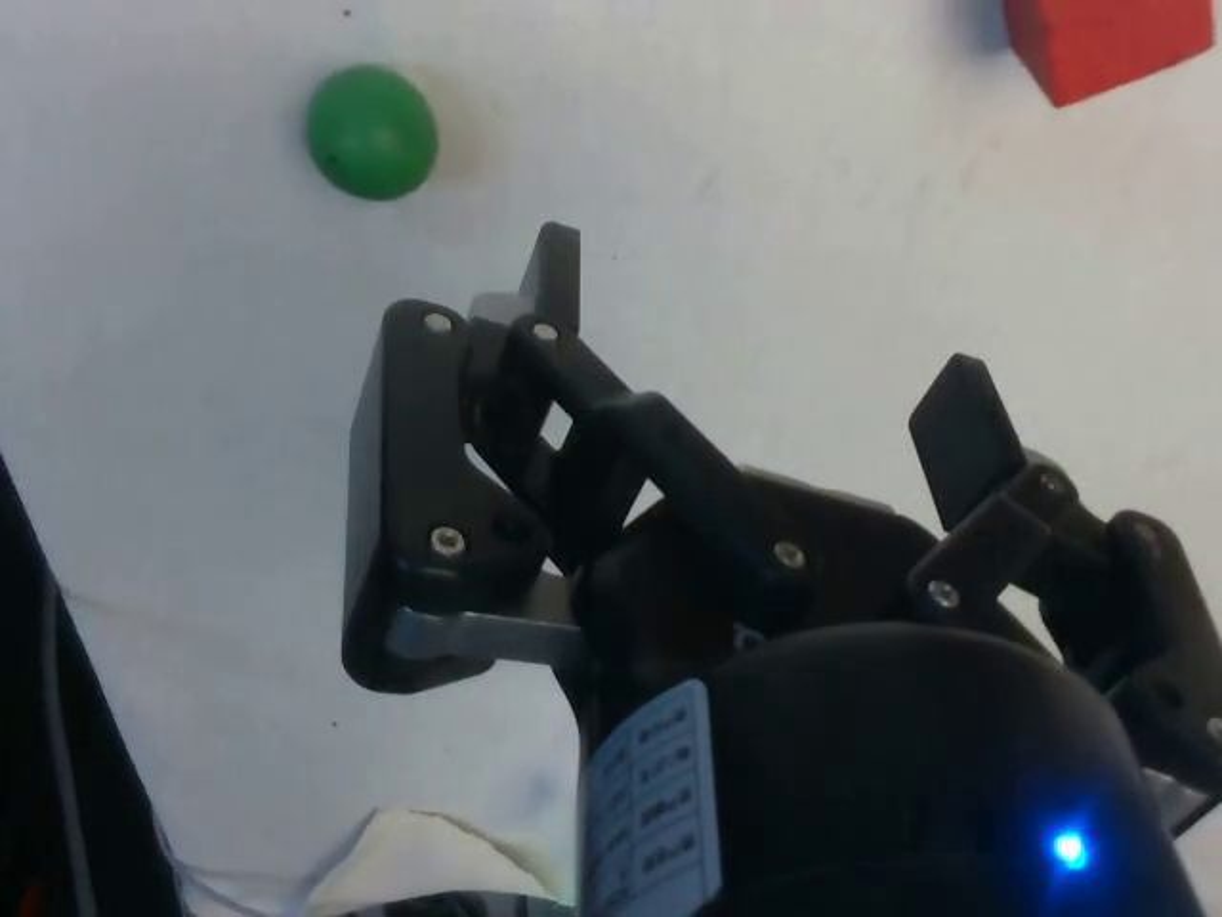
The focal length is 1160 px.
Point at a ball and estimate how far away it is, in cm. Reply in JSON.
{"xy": [373, 128], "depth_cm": 38.0}
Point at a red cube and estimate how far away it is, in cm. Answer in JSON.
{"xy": [1104, 44], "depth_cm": 35.5}
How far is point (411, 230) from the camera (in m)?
0.447
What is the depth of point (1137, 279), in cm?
47.3
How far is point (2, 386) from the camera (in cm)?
49.3
